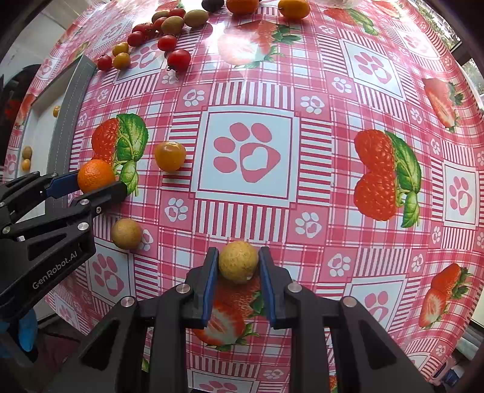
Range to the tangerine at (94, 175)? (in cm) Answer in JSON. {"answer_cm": 11.5}
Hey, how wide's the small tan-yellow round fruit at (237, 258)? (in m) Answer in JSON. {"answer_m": 0.024}
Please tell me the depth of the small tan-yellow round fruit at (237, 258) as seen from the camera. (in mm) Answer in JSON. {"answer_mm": 107}
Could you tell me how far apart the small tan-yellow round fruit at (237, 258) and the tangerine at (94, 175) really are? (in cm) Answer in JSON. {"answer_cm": 12.7}
